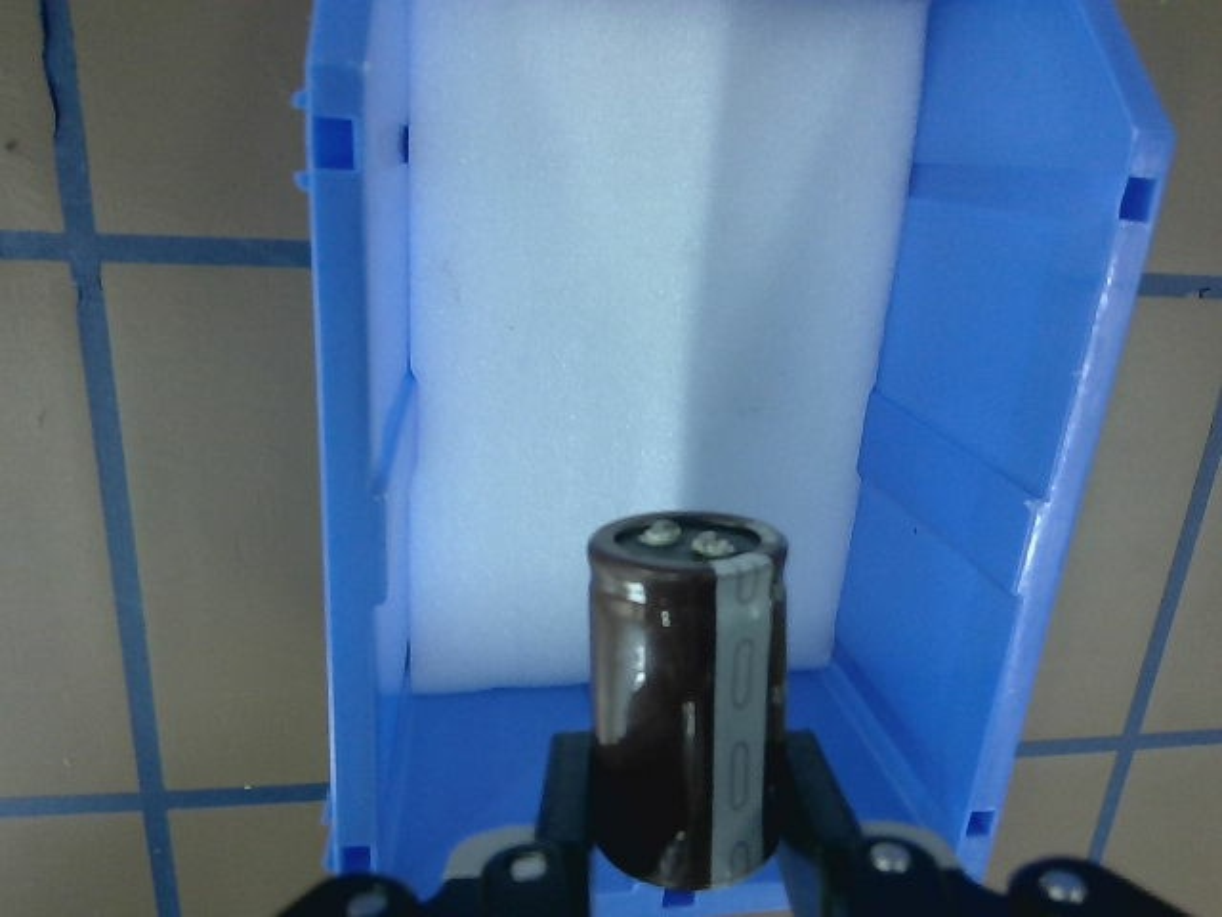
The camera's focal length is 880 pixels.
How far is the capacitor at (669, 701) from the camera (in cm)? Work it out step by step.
Actual size ≈ 3.0 cm
Opposite edges: (592, 701), (783, 701)
Apparent size = 783 − 592 = 191 px
Depth = focal length × actual size ÷ apparent size = 880 × 3.0 ÷ 191 = 13.8 cm
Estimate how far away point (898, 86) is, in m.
0.312
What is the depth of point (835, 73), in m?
0.308
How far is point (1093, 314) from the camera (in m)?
0.230
